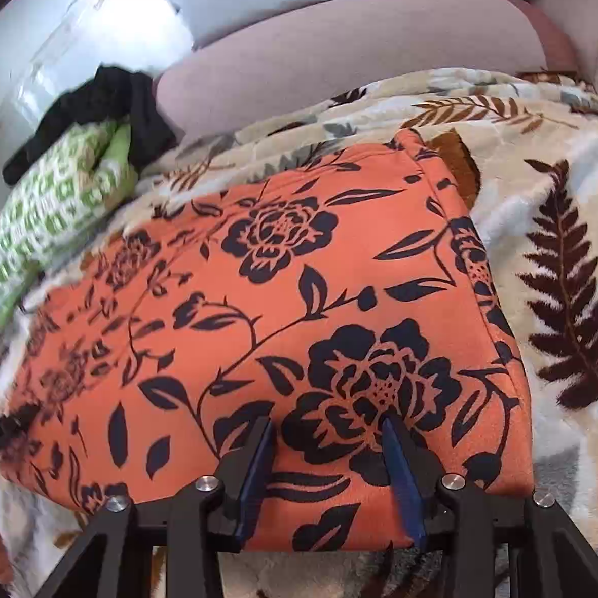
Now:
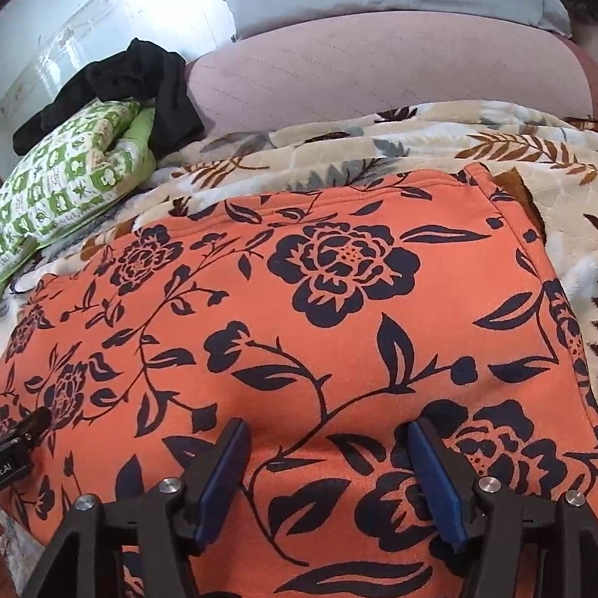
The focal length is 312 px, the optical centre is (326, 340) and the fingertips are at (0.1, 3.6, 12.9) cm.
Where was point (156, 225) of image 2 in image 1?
[139, 230]
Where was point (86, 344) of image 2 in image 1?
[88, 335]
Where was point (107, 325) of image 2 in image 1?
[105, 317]
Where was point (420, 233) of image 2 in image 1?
[341, 197]
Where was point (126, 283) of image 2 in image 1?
[118, 282]
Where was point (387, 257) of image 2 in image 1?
[312, 221]
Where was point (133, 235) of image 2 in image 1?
[121, 242]
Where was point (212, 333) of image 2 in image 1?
[179, 304]
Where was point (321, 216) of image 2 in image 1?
[269, 200]
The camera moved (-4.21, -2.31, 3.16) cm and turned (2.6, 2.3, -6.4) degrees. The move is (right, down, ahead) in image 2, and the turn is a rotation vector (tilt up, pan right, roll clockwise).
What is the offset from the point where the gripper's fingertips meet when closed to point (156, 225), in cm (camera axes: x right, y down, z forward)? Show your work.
In image 1: (139, 230)
Lens distortion: too large to triangulate
Estimated depth ≈ 24.8 cm
Right of the camera ≈ -16.1 cm
Down from the camera ≈ -10.9 cm
Offset = (right, down, depth) - fingertips = (-16.1, -10.9, 24.8) - (0.1, 3.6, 12.9) = (-16.2, -14.5, 11.9) cm
Between the fingers? no
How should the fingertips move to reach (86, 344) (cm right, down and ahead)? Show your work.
In image 1: (88, 335)
Lens distortion: too large to triangulate
Estimated depth ≈ 18.0 cm
Right of the camera ≈ -17.8 cm
Down from the camera ≈ 0.3 cm
Offset = (right, down, depth) - fingertips = (-17.8, 0.3, 18.0) - (0.1, 3.6, 12.9) = (-17.9, -3.3, 5.1) cm
Between the fingers? no
